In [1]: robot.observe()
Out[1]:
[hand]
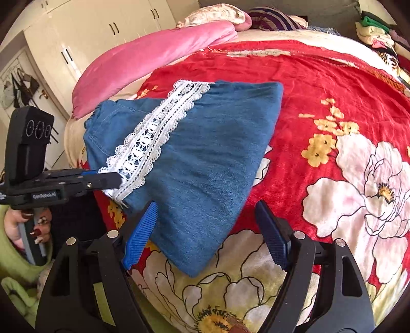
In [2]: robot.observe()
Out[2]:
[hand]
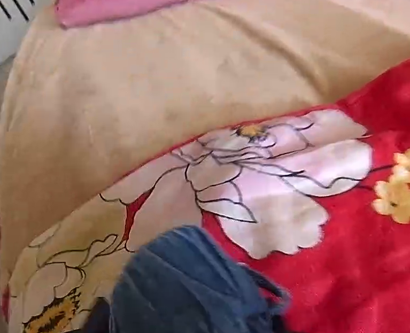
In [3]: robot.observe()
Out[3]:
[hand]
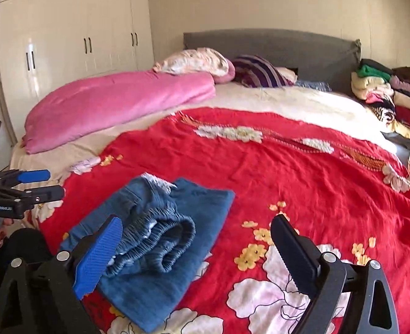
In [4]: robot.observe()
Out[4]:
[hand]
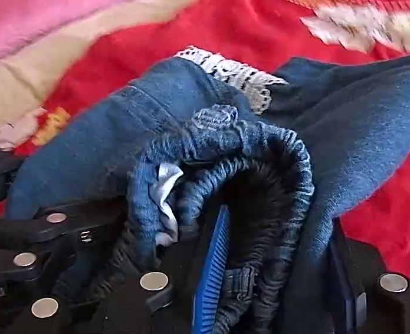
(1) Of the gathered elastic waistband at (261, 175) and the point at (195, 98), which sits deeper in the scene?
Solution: the point at (195, 98)
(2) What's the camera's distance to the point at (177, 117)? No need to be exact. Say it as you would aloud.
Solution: eighteen centimetres
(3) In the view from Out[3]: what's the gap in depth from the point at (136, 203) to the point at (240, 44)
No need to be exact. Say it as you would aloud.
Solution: one hundred fifty-six centimetres
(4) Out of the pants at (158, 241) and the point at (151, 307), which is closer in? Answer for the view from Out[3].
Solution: the point at (151, 307)
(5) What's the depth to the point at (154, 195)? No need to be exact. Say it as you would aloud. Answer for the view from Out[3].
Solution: twenty-seven centimetres
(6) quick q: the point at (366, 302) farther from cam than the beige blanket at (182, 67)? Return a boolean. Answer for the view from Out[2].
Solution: false
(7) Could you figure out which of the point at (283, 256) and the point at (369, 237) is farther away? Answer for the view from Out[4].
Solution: the point at (369, 237)
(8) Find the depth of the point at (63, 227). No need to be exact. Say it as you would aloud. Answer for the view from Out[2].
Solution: nineteen centimetres
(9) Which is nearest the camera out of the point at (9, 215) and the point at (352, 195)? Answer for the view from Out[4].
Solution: the point at (352, 195)
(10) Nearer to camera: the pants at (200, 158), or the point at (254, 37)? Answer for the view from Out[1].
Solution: the pants at (200, 158)
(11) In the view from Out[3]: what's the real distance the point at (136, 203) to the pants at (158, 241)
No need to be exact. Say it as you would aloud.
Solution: seven centimetres
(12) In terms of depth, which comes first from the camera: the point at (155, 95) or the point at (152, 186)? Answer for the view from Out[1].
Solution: the point at (152, 186)
